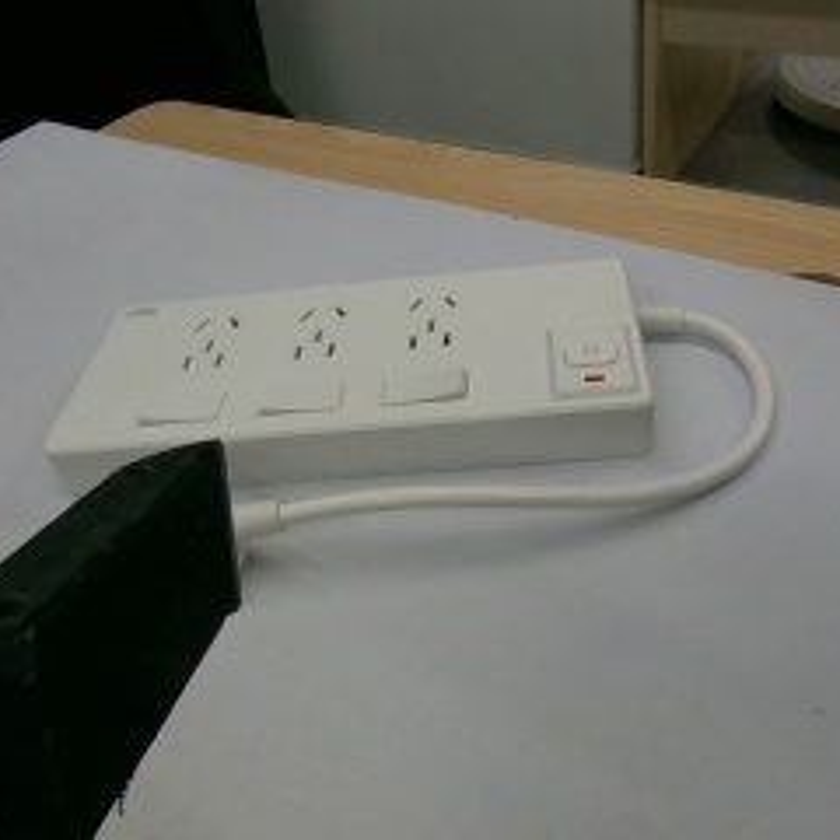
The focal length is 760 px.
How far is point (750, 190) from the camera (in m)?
1.587
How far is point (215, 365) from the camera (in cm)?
28.8
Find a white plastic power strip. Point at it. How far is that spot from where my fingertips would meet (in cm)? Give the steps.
Where the fingertips would meet: at (562, 464), depth ~ 11.2 cm
White plastic power strip: at (449, 372), depth ~ 26.5 cm
Forward = object depth - fingertip depth = 26.5 - 11.2 = 15.3 cm
Right of the fingertips ~ -2.7 cm
Down from the fingertips ~ -2.3 cm
Distance = sqrt(forward**2 + right**2 + down**2) = sqrt(15.3**2 + (-2.7)**2 + (-2.3)**2) = 15.7 cm
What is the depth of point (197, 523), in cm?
8.5
